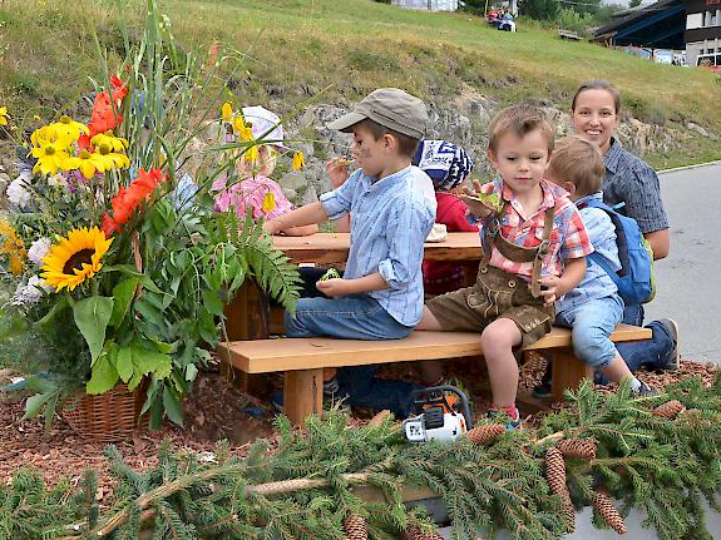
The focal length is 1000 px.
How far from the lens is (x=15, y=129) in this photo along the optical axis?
10.5 feet

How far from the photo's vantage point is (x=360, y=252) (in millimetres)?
3739

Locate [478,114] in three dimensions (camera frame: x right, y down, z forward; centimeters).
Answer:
(235, -309, 1983)

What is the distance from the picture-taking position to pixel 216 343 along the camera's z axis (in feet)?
11.4

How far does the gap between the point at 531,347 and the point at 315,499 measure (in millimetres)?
1432

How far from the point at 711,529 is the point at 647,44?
61696 millimetres

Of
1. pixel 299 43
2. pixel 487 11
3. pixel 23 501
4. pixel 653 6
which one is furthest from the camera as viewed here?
pixel 653 6

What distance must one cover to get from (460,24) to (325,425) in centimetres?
4073

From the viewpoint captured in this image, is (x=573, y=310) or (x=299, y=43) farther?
(x=299, y=43)

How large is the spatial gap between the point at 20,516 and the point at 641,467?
1906mm

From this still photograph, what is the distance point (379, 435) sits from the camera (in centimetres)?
297

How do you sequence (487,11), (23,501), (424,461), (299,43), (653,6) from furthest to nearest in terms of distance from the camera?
(653,6) → (487,11) → (299,43) → (424,461) → (23,501)

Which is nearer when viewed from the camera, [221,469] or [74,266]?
[221,469]

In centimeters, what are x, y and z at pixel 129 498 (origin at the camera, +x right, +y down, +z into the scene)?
(-57, 56, 247)

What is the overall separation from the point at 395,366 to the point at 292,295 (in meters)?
1.50

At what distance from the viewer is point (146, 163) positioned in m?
3.29

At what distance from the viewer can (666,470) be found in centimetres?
315

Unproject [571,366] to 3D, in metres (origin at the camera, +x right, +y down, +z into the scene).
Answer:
(0.87, 0.40, 4.09)

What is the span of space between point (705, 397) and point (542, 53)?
2945cm

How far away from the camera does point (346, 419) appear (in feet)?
9.80

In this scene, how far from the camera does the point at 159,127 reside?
3.24 meters

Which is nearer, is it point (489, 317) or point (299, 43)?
point (489, 317)

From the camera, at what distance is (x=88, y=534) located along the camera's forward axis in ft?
7.63
